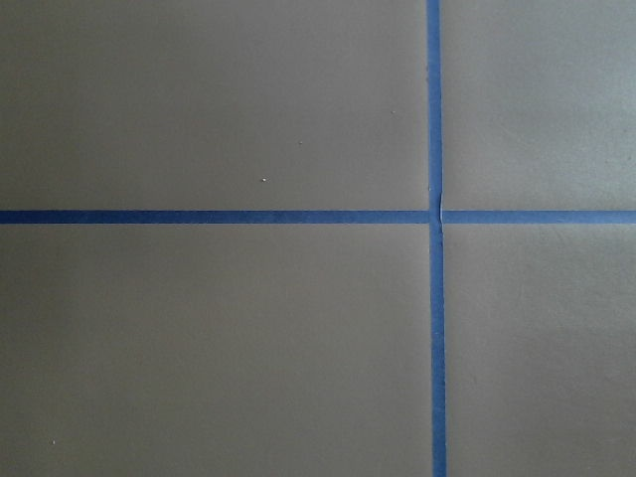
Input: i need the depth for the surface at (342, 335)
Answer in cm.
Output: 34.3 cm.
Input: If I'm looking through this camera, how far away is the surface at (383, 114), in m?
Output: It's 0.352 m away.
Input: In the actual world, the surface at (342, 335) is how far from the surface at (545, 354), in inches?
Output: ~5.9 in
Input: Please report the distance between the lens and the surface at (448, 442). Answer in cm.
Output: 34.1 cm from the camera.
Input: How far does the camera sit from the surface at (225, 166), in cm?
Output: Around 34.8 cm.
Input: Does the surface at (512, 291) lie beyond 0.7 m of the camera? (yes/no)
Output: no
